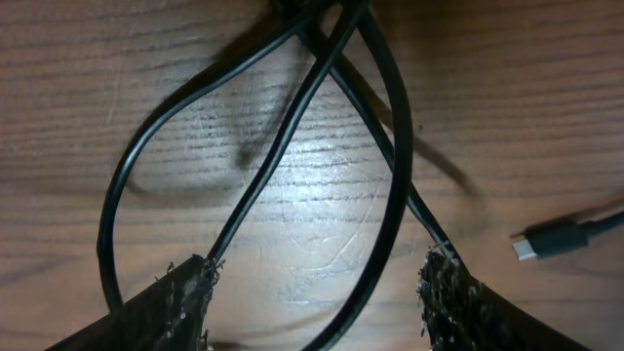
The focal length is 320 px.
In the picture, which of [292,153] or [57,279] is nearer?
[292,153]

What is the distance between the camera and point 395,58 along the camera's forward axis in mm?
98

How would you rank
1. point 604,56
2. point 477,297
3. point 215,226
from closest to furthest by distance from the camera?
point 477,297
point 604,56
point 215,226

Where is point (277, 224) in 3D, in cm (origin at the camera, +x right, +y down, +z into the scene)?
(-1.4, 2.2, 13.8)

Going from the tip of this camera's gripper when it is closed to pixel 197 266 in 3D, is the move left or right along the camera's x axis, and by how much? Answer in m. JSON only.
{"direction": "left", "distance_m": 0.031}

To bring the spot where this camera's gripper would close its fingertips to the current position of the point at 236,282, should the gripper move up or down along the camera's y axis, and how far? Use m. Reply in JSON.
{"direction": "down", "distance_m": 0.020}

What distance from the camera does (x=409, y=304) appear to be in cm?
17.5

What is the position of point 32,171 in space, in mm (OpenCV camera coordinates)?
(-105, -1, 119)

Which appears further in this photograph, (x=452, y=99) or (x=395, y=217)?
(x=452, y=99)

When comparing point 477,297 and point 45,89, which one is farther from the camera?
point 45,89

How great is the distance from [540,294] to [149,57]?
218mm

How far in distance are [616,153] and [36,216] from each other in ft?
0.768

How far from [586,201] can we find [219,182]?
154 mm

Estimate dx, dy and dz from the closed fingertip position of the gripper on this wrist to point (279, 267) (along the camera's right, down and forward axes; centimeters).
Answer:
(-1.4, 1.1, 5.9)

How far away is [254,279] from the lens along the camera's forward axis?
159 mm

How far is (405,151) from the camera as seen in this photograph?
0.077 m

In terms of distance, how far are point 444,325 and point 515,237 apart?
9.8 centimetres

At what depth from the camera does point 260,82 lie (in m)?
0.102

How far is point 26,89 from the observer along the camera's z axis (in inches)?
3.97

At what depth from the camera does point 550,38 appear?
9.5 centimetres

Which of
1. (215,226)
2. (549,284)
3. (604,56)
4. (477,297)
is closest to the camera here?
(477,297)

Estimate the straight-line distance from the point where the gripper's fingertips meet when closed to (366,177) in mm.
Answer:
50

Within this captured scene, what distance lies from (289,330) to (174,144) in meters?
0.132

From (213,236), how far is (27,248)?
3.35 inches

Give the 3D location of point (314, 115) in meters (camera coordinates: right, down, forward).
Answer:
(0.002, -0.020, 0.109)

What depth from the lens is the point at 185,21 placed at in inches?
3.58

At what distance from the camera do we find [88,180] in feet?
0.399
